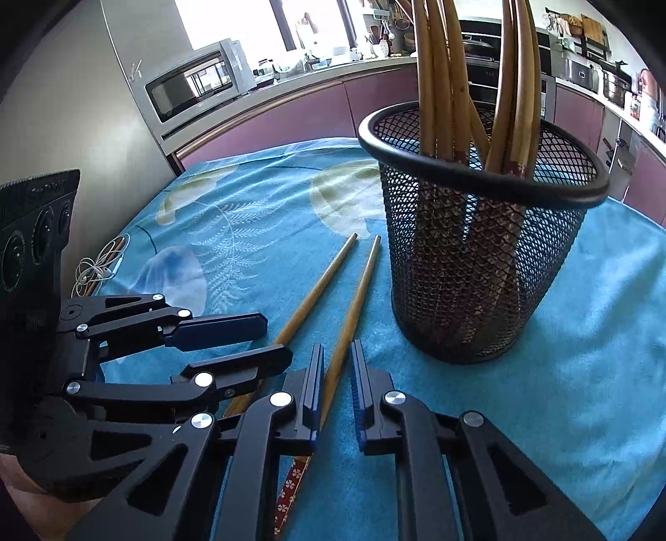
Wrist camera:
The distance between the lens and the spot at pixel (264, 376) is 0.115 m.
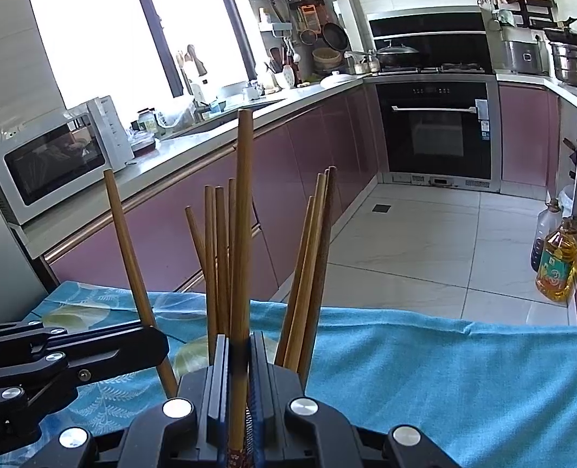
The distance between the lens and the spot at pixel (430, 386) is 0.239 m.
